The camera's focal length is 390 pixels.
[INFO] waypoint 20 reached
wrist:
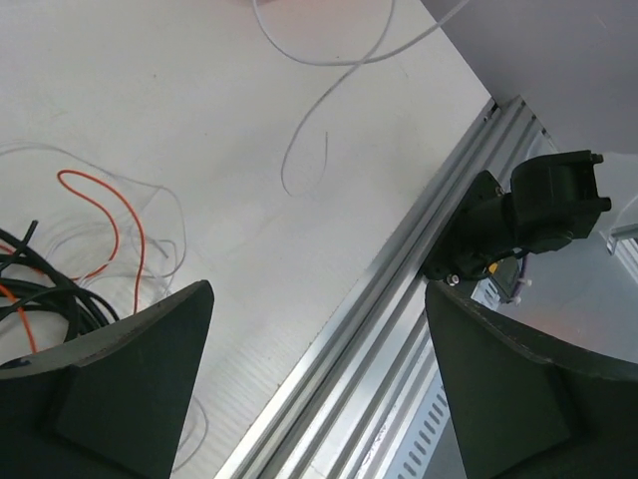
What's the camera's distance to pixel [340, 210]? It's 39.9 cm away.
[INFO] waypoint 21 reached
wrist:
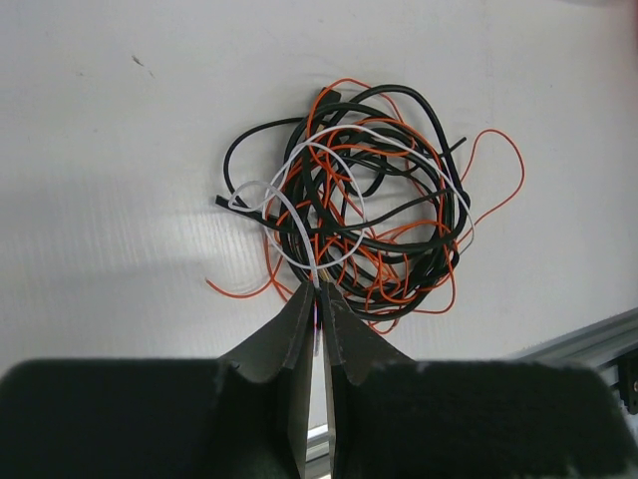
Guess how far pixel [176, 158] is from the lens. I'd estimate 25.2 cm.
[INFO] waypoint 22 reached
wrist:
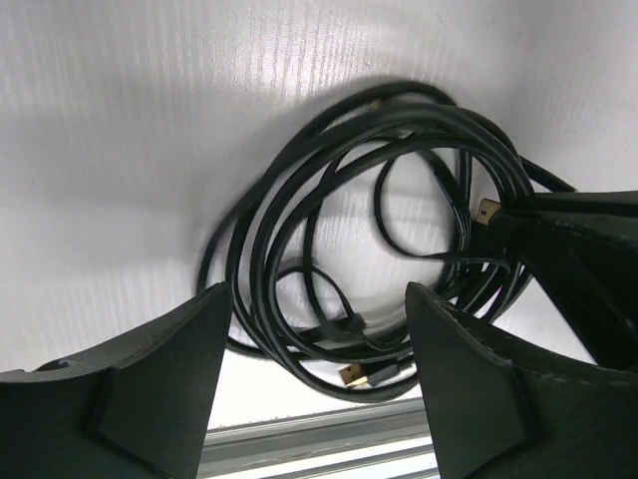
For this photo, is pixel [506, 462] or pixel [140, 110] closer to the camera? Going with pixel [506, 462].
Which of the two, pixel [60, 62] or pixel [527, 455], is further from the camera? Pixel [60, 62] is deeper.
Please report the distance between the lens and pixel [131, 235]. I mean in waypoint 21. 24.3 cm.
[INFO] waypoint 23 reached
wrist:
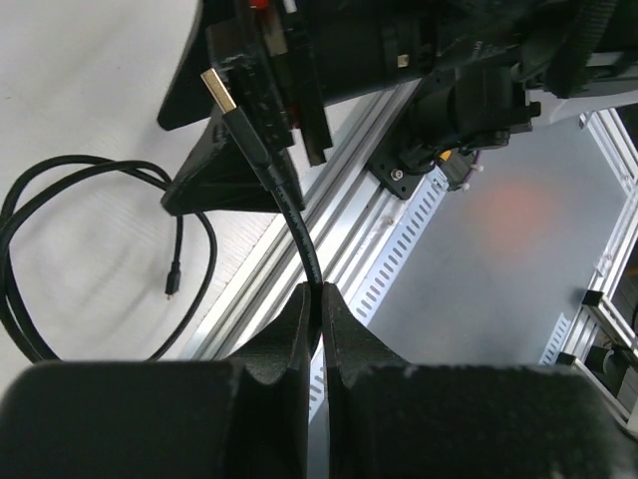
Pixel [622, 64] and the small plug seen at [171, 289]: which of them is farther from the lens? The small plug seen at [171, 289] is deeper.
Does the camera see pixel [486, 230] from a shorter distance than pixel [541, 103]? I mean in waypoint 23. Nope
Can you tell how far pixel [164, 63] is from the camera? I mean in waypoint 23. It's roughly 34.1 cm from the lens.
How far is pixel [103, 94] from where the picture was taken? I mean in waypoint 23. 32.0 cm or so.
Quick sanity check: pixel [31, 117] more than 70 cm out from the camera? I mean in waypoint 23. Nope
